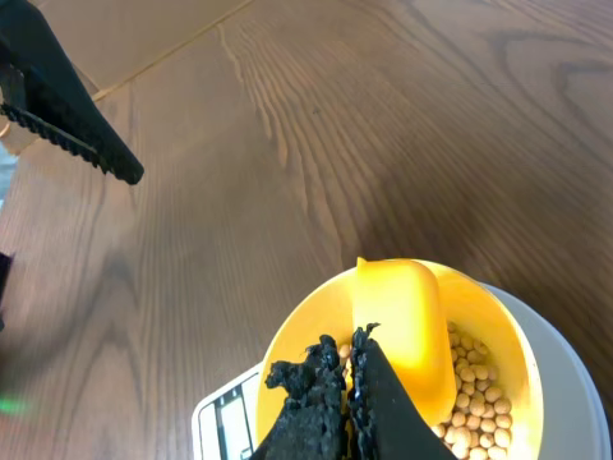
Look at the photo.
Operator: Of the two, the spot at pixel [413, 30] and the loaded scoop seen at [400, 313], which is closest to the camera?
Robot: the loaded scoop seen at [400, 313]
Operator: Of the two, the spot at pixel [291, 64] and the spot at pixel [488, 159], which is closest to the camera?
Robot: the spot at pixel [488, 159]
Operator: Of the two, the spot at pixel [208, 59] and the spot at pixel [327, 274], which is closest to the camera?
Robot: the spot at pixel [327, 274]
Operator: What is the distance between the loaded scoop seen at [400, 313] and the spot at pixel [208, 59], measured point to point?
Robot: around 671 millimeters
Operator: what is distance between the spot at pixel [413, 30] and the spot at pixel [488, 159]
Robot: around 244 millimeters
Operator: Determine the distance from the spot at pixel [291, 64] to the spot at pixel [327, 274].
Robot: around 354 millimeters
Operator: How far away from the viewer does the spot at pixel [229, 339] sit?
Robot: around 327 millimeters
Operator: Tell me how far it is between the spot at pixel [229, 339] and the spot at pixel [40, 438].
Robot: around 184 millimeters
